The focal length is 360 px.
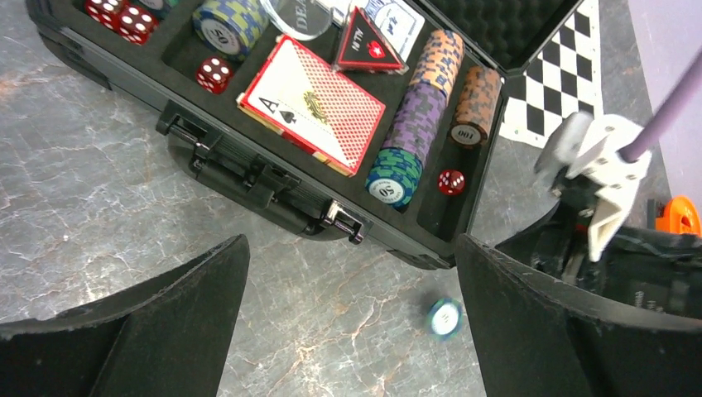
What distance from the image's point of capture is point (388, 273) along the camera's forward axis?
1.109ft

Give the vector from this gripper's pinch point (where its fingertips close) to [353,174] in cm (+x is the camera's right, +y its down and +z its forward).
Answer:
(-0.1, -3.6, 10.5)

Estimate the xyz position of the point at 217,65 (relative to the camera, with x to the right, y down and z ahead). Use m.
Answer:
(-0.092, -0.089, 0.235)

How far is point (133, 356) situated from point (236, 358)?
0.732ft

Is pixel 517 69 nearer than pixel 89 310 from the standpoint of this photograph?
No

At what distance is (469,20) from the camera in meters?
0.356

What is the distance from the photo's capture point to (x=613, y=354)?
0.193 feet

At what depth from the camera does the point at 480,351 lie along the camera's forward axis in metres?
0.120

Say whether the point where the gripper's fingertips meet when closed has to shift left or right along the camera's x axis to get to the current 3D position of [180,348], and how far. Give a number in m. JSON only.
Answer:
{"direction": "left", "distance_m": 0.043}

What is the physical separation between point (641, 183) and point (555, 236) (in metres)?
0.471

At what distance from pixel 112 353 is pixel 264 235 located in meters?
0.229

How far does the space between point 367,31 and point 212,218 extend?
18.8 centimetres

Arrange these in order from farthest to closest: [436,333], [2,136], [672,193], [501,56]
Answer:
1. [672,193]
2. [501,56]
3. [436,333]
4. [2,136]

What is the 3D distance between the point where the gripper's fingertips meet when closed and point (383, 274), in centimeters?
19.6

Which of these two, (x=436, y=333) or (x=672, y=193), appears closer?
(x=436, y=333)

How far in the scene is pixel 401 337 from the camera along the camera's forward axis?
336 mm

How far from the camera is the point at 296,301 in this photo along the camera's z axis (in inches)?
11.69

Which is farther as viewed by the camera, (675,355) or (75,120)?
(75,120)

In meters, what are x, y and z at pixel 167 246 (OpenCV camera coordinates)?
(-0.138, 0.035, 0.260)

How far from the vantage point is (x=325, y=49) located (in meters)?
0.266

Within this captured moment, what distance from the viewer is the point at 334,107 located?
0.256 m

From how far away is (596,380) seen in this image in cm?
6.4

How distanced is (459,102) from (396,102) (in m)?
0.072

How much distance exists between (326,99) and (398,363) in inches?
9.57

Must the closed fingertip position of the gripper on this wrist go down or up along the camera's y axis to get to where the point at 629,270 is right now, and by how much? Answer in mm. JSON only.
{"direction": "down", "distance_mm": 24}

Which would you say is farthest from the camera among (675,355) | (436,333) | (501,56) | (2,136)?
(501,56)

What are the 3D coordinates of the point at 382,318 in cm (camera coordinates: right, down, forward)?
(2.3, 10.9, 32.9)
